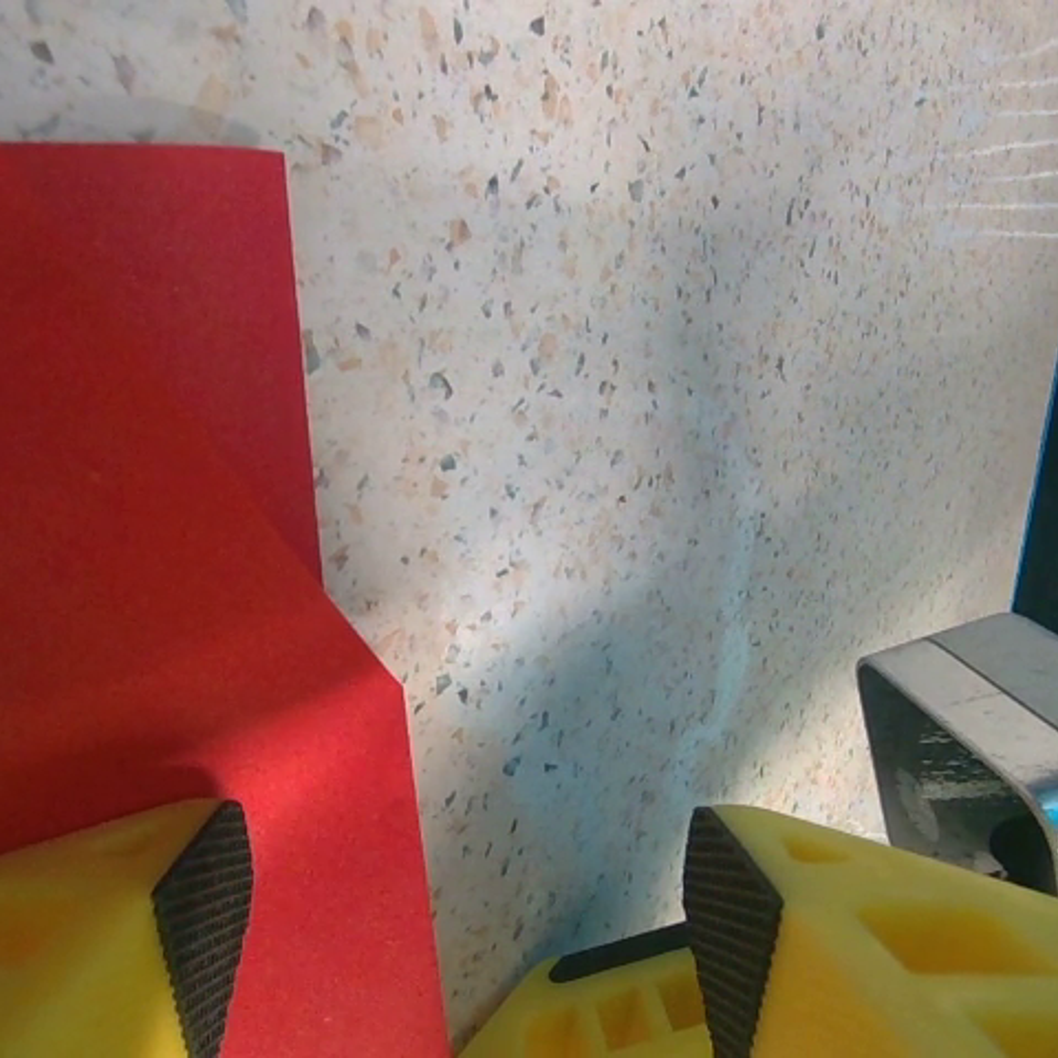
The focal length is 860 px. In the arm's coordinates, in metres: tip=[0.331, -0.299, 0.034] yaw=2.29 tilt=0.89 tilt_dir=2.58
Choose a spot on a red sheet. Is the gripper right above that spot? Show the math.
Red sheet: pixel (36, 622)
Spot straight below the gripper: (334, 775)
Error right in the picture ≈ -0.034 m
Error up in the picture ≈ 0.030 m
Picture right, in the arm's axes = (cos(yaw), sin(yaw)) = (cos(2.29), sin(2.29)) = (-0.659, 0.752)
Picture up, in the arm's axes = (-sin(yaw), cos(yaw)) = (-0.752, -0.659)
Move = error right · picture right + error up · picture up = -0.034 · (-0.659, 0.752) + 0.030 · (-0.752, -0.659) = (0.000, -0.045) m
Target = tip + move = (0.331, -0.299) + (0.000, -0.045) = (0.331, -0.344) m
Distance to move = √(0.000² + (-0.045)²) = 0.045 m
Lined up (within 0.02 m)? 0.045 ≥ 0.02, so no
